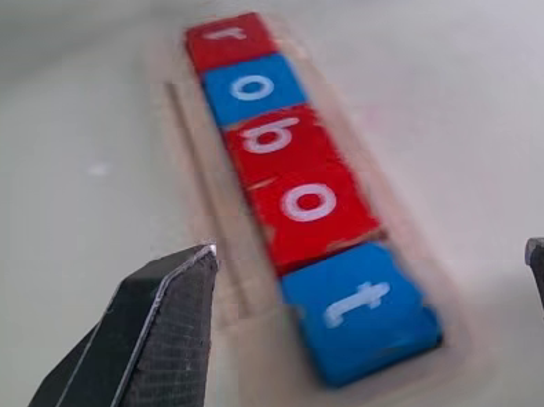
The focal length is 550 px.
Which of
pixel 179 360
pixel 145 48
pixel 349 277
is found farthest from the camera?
pixel 145 48

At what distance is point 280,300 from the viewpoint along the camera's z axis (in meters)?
0.145

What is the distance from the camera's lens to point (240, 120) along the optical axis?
0.609 feet

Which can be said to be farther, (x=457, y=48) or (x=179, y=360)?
(x=457, y=48)

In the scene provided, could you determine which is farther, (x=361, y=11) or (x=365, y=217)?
(x=361, y=11)

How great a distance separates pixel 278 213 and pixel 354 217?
0.071 feet

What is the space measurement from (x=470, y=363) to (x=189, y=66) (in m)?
0.153

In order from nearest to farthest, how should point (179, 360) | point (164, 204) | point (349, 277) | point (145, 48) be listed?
point (179, 360)
point (349, 277)
point (164, 204)
point (145, 48)

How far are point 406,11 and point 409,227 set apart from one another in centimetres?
12.0

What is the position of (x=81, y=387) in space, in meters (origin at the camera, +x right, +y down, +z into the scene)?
(-0.021, 0.021, 0.062)

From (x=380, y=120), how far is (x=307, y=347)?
9.3 cm

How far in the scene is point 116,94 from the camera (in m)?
0.219

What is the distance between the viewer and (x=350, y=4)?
24.3 cm

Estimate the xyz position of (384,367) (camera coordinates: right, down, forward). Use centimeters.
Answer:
(2.8, 4.0, 12.8)

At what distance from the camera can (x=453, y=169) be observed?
6.79 inches

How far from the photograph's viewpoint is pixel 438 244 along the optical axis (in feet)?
0.504

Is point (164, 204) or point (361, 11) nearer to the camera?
point (164, 204)

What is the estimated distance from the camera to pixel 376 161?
179mm

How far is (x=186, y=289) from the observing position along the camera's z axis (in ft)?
0.278

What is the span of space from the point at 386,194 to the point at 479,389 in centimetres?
6.6

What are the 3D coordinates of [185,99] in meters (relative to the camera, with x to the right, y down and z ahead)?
(-0.031, -0.038, 0.207)

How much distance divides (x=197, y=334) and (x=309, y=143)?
96 millimetres

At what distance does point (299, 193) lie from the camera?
0.159m
